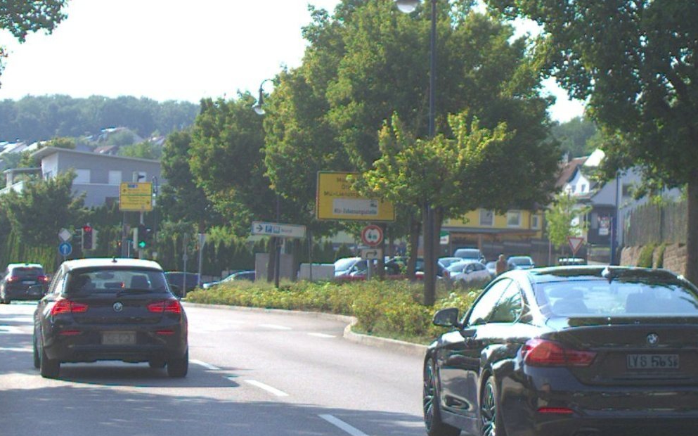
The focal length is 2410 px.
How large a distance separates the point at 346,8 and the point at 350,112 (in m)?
10.8

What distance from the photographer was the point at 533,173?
5137 cm

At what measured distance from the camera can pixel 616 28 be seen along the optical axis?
85.3 ft

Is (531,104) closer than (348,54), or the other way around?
(531,104)

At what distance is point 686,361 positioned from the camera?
50.2 ft

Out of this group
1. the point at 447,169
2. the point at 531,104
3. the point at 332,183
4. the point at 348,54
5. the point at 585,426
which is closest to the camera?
the point at 585,426

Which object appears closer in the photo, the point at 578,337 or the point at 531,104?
the point at 578,337

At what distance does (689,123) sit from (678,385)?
37.0 feet

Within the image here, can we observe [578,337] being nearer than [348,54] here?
Yes

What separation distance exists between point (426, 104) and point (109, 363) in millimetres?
23660

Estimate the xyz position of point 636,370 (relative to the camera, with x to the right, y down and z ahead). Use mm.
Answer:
(1814, 954, 15274)

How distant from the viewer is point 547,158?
53.0 m

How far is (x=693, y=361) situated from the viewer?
1544 cm

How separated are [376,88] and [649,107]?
25774 mm

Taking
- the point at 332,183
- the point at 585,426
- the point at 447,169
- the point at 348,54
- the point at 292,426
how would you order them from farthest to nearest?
the point at 332,183 → the point at 348,54 → the point at 447,169 → the point at 292,426 → the point at 585,426

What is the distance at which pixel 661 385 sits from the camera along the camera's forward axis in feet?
50.6

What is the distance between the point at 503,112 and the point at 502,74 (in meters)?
0.81

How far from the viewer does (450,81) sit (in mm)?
51486

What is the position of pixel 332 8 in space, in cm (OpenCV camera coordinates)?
(-45, -534, 6231)

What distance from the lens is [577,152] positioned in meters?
62.9

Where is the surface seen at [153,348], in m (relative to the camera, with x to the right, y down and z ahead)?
(-2.29, 1.51, 28.09)

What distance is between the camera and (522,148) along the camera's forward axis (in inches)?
1715

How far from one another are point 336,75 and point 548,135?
11526 mm
